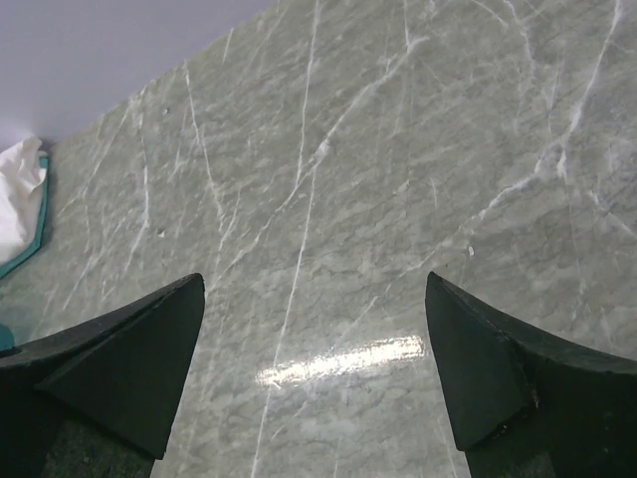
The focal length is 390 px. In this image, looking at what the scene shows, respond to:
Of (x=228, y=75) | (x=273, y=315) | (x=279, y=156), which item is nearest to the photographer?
(x=273, y=315)

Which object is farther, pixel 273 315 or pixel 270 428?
pixel 273 315

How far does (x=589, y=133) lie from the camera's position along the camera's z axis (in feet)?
0.944

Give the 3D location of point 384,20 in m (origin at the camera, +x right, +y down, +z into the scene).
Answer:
(0.063, -0.235, 0.422)

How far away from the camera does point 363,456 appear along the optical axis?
0.290 meters

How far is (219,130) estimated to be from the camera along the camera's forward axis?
49.5 centimetres

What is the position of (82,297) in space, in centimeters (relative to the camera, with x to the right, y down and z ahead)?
(-32.9, 8.1, 52.2)

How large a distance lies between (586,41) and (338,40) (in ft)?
0.808

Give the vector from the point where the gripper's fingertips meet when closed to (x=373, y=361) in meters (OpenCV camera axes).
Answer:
(0.043, 0.080, 0.160)

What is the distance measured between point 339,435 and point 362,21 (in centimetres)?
41.9

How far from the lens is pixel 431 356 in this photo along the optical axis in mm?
290

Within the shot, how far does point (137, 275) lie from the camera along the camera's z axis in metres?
0.480

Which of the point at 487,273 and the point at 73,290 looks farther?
the point at 73,290

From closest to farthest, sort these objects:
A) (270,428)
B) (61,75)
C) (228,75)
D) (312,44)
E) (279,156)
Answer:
(270,428), (279,156), (312,44), (228,75), (61,75)

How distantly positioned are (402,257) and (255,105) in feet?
0.914

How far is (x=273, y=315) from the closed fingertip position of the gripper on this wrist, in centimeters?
23.0

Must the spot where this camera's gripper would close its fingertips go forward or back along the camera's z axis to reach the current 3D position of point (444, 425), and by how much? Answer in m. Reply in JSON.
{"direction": "forward", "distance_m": 0.122}

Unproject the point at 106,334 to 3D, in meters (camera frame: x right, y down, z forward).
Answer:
(-0.050, 0.022, 0.089)

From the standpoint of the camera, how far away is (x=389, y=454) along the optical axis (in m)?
0.282

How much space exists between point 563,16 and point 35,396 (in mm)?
420

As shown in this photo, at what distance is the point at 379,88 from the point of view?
1.295ft

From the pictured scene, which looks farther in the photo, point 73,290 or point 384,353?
point 73,290

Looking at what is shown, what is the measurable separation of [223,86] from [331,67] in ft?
0.549

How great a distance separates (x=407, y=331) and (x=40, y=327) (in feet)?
1.735

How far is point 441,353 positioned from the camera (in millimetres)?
128

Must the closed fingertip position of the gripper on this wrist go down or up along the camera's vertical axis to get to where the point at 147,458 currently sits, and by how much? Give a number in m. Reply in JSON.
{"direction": "down", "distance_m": 0.041}

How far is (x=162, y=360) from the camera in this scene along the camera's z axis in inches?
4.45
